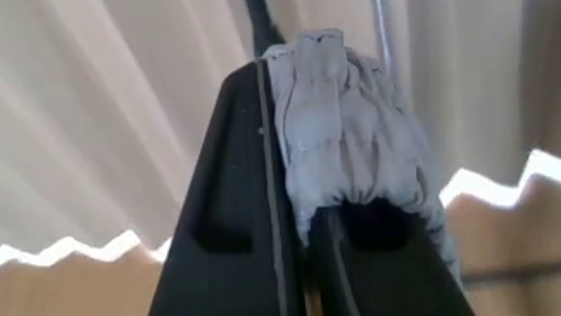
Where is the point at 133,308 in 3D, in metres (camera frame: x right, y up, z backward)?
(-0.354, -0.357, -1.376)

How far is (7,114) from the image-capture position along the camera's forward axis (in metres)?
1.026

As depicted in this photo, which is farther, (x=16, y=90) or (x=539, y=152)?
(x=539, y=152)

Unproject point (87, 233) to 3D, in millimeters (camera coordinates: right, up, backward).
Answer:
(-487, -189, -1417)

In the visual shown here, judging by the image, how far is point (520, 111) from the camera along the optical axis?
1091 mm

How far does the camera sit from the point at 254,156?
0.092 meters

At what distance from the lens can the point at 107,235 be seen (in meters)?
1.429

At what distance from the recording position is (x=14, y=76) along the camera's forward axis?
0.948m

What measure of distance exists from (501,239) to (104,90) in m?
0.865

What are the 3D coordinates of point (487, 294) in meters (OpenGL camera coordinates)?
(0.407, -0.267, -1.193)

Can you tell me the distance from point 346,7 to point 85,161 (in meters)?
0.633

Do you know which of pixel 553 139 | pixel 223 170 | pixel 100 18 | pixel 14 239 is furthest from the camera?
pixel 14 239

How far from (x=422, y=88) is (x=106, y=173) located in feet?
2.193

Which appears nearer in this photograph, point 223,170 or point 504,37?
point 223,170

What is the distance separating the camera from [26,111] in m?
1.024

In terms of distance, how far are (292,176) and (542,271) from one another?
123.7 centimetres

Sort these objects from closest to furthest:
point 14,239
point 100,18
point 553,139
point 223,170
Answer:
point 223,170 < point 100,18 < point 553,139 < point 14,239

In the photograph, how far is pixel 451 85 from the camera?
3.311 ft

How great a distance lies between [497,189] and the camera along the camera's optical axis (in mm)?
1301

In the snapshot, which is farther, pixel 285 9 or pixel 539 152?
pixel 539 152

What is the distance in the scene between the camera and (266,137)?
0.096m

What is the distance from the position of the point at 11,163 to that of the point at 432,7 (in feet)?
2.870

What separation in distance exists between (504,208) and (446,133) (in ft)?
0.900
